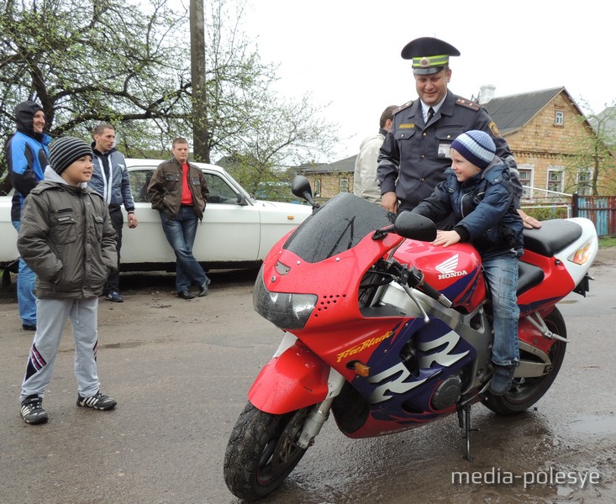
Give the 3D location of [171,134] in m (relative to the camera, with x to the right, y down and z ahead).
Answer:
(-2.97, -2.56, 12.00)

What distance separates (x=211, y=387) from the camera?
423 centimetres

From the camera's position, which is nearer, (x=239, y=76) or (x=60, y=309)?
(x=60, y=309)

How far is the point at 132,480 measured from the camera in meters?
2.89

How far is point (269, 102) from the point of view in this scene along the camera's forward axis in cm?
1272

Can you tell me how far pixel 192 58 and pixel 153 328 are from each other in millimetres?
6800

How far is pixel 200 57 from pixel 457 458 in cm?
972

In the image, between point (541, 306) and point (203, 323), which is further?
point (203, 323)

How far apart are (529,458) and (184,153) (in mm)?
5869

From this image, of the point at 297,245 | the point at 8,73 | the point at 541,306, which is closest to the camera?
the point at 297,245

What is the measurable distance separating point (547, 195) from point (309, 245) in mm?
29116

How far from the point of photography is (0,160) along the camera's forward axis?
32.9 ft

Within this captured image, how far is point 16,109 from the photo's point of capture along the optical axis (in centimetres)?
570

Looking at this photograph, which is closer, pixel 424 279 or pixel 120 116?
pixel 424 279

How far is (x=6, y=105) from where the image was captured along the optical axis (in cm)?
1047

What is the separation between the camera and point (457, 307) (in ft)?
9.45

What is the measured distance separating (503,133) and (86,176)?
3094 cm

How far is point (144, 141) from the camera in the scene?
38.5 ft

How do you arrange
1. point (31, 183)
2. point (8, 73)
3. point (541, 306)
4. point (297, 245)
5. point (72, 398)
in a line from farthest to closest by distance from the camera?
point (8, 73)
point (31, 183)
point (72, 398)
point (541, 306)
point (297, 245)

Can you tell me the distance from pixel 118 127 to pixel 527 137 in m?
27.2

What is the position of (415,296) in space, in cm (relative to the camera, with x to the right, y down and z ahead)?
(51, 21, 259)

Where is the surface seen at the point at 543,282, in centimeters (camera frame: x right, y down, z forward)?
(141, 18, 329)

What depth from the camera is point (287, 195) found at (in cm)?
1299
